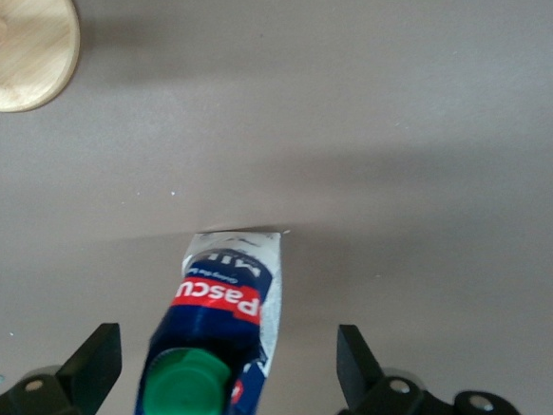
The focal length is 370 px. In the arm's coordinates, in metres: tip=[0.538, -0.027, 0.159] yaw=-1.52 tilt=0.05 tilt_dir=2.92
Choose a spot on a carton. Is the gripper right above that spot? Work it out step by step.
Carton: at (230, 289)
Spot straight below the gripper: (228, 346)
Error right in the picture ~ 0.001 m
Error up in the picture ~ 0.024 m
Picture right, in the arm's axes = (cos(yaw), sin(yaw)) = (cos(-1.52), sin(-1.52)) = (0.051, -0.999)
Picture up, in the arm's axes = (-sin(yaw), cos(yaw)) = (0.999, 0.051)
Move = error right * picture right + error up * picture up = 0.001 * (0.051, -0.999) + 0.024 * (0.999, 0.051) = (0.024, 0.000) m
New position = tip + move = (0.538, -0.027) + (0.024, 0.000) = (0.562, -0.027) m
Length of the move = sqrt(0.024**2 + 0.000**2) = 0.024 m
Lined up (within 0.02 m)? 0.024 >= 0.02, so no
